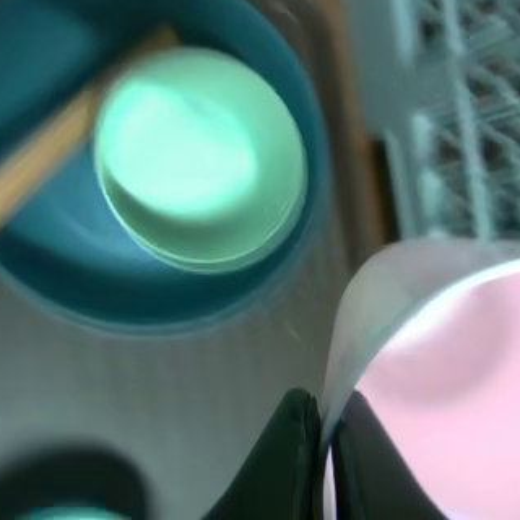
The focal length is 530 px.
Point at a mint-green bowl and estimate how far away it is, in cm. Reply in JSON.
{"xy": [200, 155], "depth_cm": 32.6}
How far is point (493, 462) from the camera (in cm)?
13.9
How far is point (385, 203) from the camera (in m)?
0.411
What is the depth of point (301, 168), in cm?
32.3
